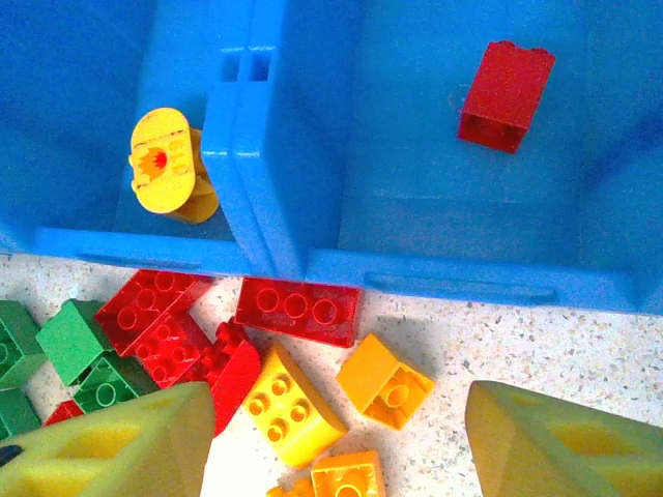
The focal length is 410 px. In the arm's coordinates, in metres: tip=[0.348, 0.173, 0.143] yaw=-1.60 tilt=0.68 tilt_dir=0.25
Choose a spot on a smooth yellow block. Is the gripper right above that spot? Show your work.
Smooth yellow block: at (286, 408)
Where the gripper would land: (384, 367)
Error right in the image ≈ -0.051 m
Error up in the image ≈ -0.023 m
Image right, in the arm's axes = (cos(yaw), sin(yaw)) = (cos(-1.60), sin(-1.60)) = (-0.029, -1.000)
Image up, in the arm's axes = (-sin(yaw), cos(yaw)) = (1.000, -0.029)
Move = error right × image right + error up × image up = -0.051 × (-0.029, -1.000) + (-0.023) × (1.000, -0.029) = (-0.022, 0.052) m
Goal = tip + move = (0.348, 0.173) + (-0.022, 0.052) = (0.326, 0.225) m
Length of the move = √((-0.022)² + 0.052²) = 0.056 m
Lined up (within 0.02 m)? 0.056 ≥ 0.02, so no
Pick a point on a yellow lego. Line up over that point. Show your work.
Yellow lego: at (383, 387)
Where the gripper would land: (384, 367)
Error right in the image ≈ -0.001 m
Error up in the image ≈ -0.011 m
Image right, in the arm's axes = (cos(yaw), sin(yaw)) = (cos(-1.60), sin(-1.60)) = (-0.029, -1.000)
Image up, in the arm's axes = (-sin(yaw), cos(yaw)) = (1.000, -0.029)
Move = error right × image right + error up × image up = -0.001 × (-0.029, -1.000) + (-0.011) × (1.000, -0.029) = (-0.011, 0.001) m
Goal = tip + move = (0.348, 0.173) + (-0.011, 0.001) = (0.337, 0.174) m
Length of the move = √((-0.011)² + 0.001²) = 0.011 m
Lined up before moving (within 0.02 m)? 0.011 < 0.02, so yes
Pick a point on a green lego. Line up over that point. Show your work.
Green lego: at (22, 354)
Where the gripper would land: (384, 367)
Error right in the image ≈ -0.220 m
Error up in the image ≈ 0.003 m
Image right, in the arm's axes = (cos(yaw), sin(yaw)) = (cos(-1.60), sin(-1.60)) = (-0.029, -1.000)
Image up, in the arm's axes = (-sin(yaw), cos(yaw)) = (1.000, -0.029)
Move = error right × image right + error up × image up = -0.220 × (-0.029, -1.000) + 0.003 × (1.000, -0.029) = (0.009, 0.220) m
Goal = tip + move = (0.348, 0.173) + (0.009, 0.220) = (0.357, 0.393) m
Length of the move = √(0.009² + 0.220²) = 0.220 m
Lined up before moving (within 0.02 m)? 0.220 ≥ 0.02, so no
